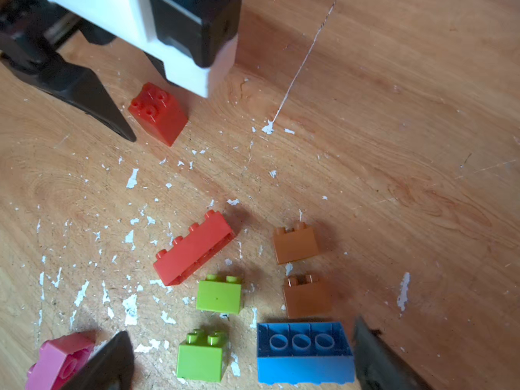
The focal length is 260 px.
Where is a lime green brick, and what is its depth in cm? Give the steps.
Position in the image: (219, 292)
Edge pixels: (197, 292), (241, 295)
Size in pixels = sqrt((241 - 197)^2 + (295 - 292)^2) = 44 px
Physical size: about 3.2 cm
Distance from the camera = focal length * physical size / size in pixels = 260 * 3.2 / 44 = 18.9 cm
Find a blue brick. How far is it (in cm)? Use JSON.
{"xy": [303, 353], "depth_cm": 17.8}
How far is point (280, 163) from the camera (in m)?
0.243
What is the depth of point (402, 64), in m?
0.258
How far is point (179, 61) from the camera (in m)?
0.138
